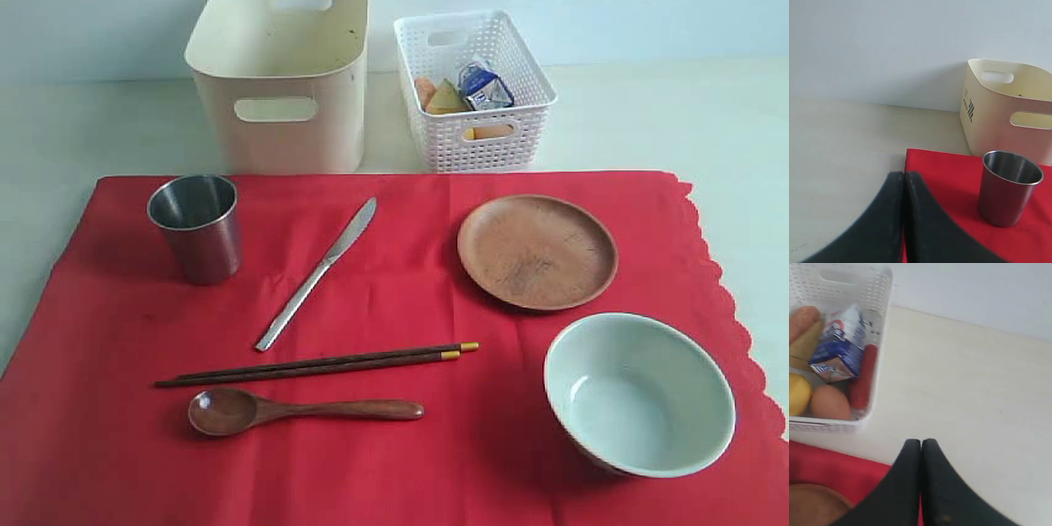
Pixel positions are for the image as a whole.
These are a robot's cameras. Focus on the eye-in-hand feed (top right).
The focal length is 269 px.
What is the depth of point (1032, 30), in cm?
61.5
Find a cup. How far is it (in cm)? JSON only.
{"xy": [1007, 187], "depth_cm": 32.9}
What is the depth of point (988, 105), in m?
0.47
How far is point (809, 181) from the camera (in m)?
0.42
